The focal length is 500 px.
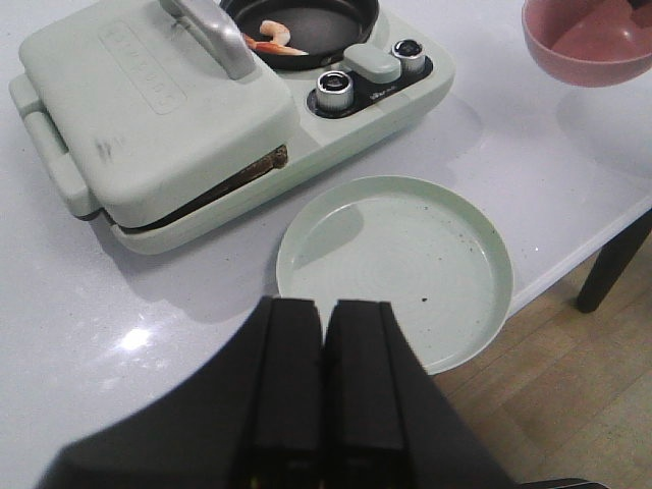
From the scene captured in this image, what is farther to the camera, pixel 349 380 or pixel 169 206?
pixel 169 206

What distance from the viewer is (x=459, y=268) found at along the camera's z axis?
0.41m

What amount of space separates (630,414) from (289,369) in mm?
1288

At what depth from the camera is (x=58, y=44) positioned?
1.468 ft

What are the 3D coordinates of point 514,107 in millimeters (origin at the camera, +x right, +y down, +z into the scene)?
(198, -120, 529)

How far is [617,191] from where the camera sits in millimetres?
459

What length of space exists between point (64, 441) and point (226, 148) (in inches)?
9.06

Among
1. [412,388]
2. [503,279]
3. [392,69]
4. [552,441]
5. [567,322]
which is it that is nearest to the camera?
[412,388]

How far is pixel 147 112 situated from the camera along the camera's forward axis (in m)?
0.38

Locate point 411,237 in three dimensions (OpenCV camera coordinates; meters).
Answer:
(0.072, 0.014, 0.428)

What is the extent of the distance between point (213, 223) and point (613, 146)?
15.30 inches

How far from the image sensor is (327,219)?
44.1 centimetres

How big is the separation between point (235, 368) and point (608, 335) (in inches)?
53.27

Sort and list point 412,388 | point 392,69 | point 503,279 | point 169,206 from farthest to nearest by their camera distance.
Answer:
point 392,69, point 503,279, point 169,206, point 412,388

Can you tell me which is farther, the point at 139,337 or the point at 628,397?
the point at 628,397

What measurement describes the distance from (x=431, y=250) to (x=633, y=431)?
982mm

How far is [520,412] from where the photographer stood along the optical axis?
111.2 centimetres

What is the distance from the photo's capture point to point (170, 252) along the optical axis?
1.419ft

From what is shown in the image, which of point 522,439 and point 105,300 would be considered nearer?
point 105,300

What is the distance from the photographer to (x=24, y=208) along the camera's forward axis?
1.531 ft

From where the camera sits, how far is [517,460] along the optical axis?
3.449ft

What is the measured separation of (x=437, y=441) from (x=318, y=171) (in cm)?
38.8

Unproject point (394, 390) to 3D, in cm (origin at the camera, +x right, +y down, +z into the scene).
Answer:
(1.1, 2.8, 8.2)
